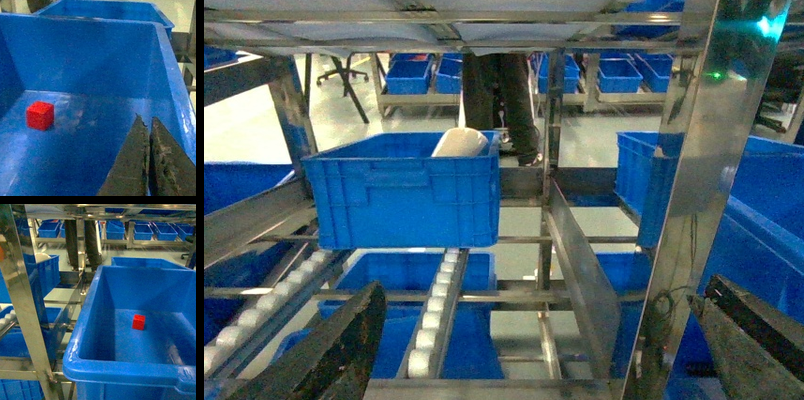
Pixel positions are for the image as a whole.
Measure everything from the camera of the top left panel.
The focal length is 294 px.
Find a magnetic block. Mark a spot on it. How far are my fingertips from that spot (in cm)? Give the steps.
Where the fingertips would meet: at (146, 125), depth ≈ 10.1 cm
Magnetic block: at (41, 115), depth ≈ 50.2 cm
Forward = object depth − fingertip depth = 50.2 − 10.1 = 40.1 cm
Right of the fingertips ≈ -14.4 cm
Down from the fingertips ≈ 7.4 cm
Straight-line distance = √(forward² + right² + down²) = √(40.1² + (-14.4)² + 7.4²) = 43.2 cm
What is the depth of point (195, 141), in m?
0.22
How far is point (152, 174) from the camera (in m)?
0.09
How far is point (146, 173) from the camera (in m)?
0.08
